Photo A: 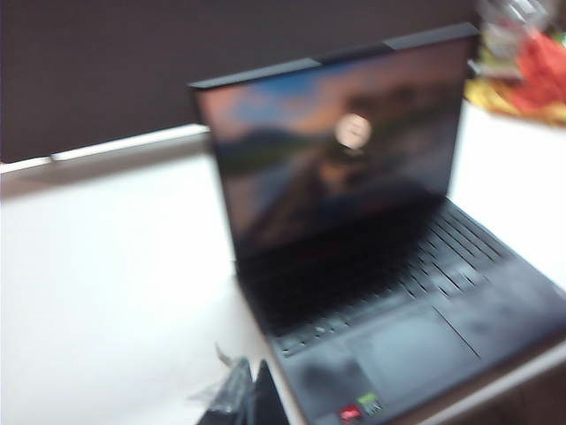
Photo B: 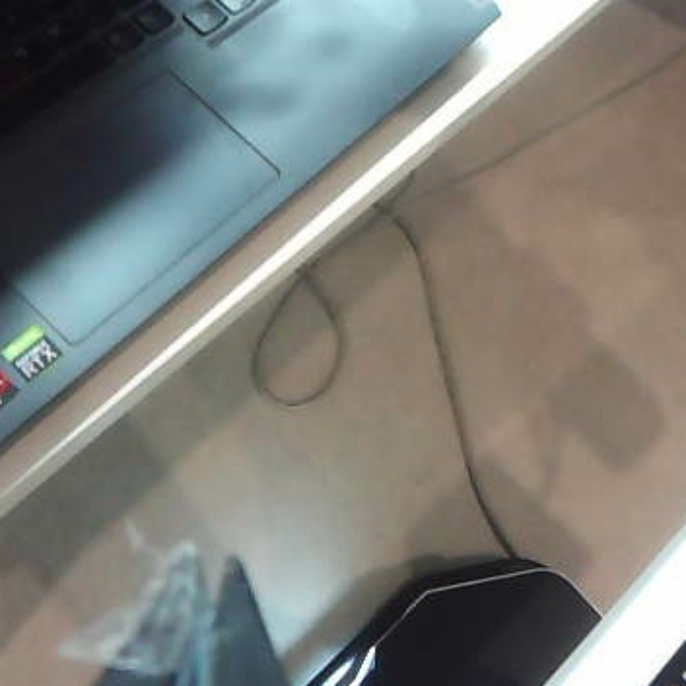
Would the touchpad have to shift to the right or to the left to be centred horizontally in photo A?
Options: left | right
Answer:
left
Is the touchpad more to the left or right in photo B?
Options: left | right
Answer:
left
